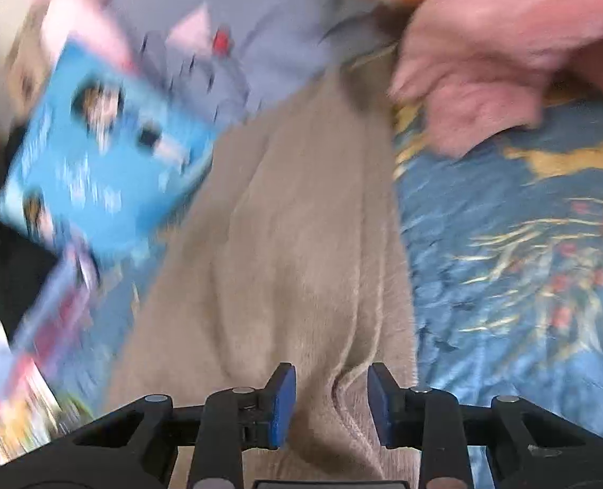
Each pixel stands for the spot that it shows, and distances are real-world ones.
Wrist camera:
Euclidean distance pixel [397, 11] to pixel [145, 256] = 57.2 cm
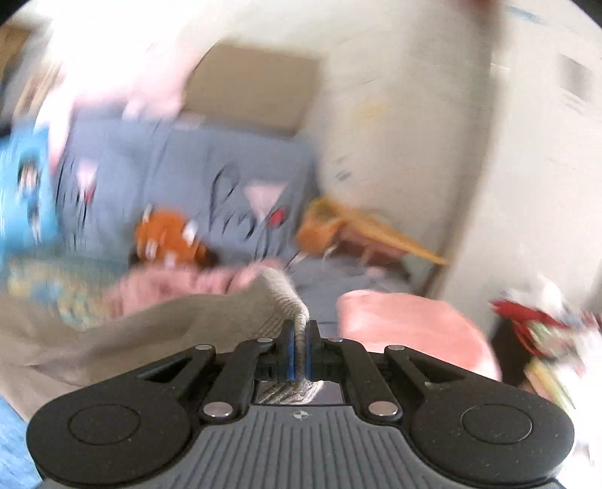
Euclidean distance pixel [217, 26] to pixel [154, 69] = 30.2 cm
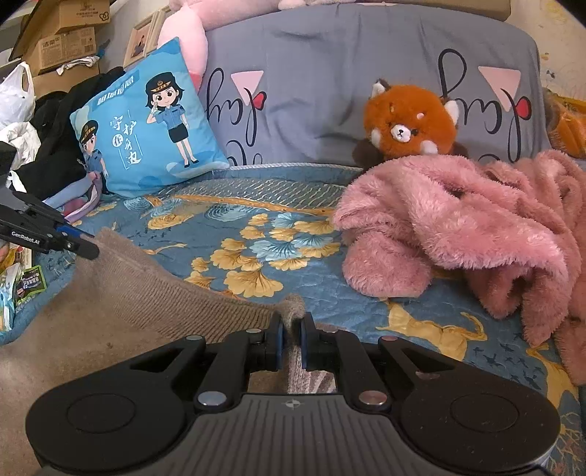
Euclidean distance pixel [452, 229] to pixel [303, 279] = 16.4 cm
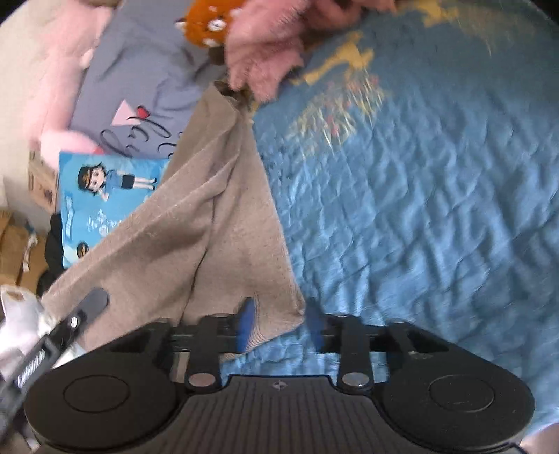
Euclidean distance pixel [324, 330] to pixel [383, 244] = 9.3 cm
